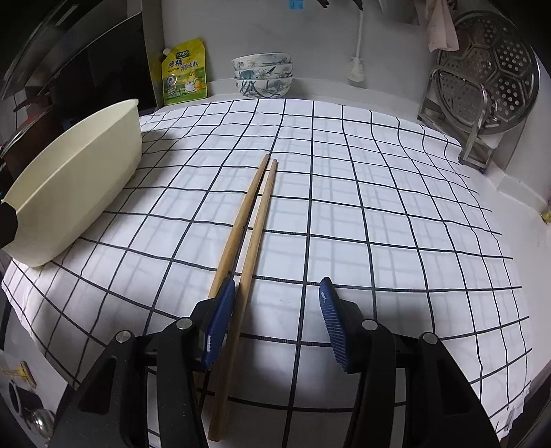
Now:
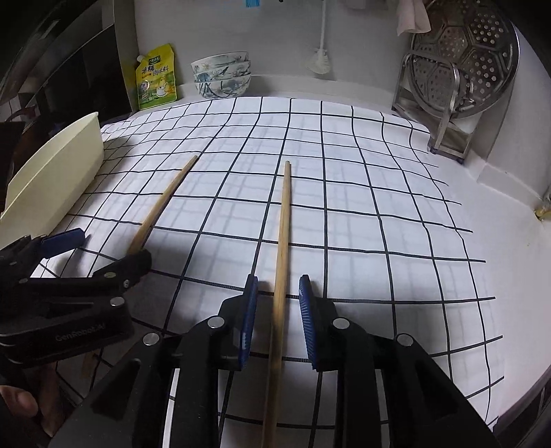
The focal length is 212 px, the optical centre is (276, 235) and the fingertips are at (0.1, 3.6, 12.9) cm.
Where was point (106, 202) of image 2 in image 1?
[163, 198]
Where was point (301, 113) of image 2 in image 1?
[352, 120]
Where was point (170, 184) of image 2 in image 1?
[252, 183]
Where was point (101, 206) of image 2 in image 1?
[157, 203]
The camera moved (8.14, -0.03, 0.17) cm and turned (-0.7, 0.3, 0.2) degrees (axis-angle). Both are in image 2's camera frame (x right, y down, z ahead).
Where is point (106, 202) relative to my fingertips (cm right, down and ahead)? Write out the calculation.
Same point in image 1: (163, 198)
Lens distortion: too large to triangulate
Estimated depth ≈ 18.0 cm
Right of the camera ≈ -19.3 cm
Down from the camera ≈ -3.7 cm
From the fingertips = (right, down, depth) - fingertips = (-19.3, -3.7, 18.0) - (0.1, 3.6, 12.9) = (-19.4, -7.3, 5.1) cm
Between the fingers? no
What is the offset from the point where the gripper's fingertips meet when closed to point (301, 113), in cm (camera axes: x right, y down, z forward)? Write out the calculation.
Same point in image 1: (352, 120)
Lens distortion: too large to triangulate
Estimated depth ≈ 28.1 cm
Right of the camera ≈ 3.8 cm
Down from the camera ≈ -18.3 cm
From the fingertips = (right, down, depth) - fingertips = (3.8, -18.3, 28.1) - (0.1, 3.6, 12.9) = (3.7, -21.9, 15.2) cm
Between the fingers? no
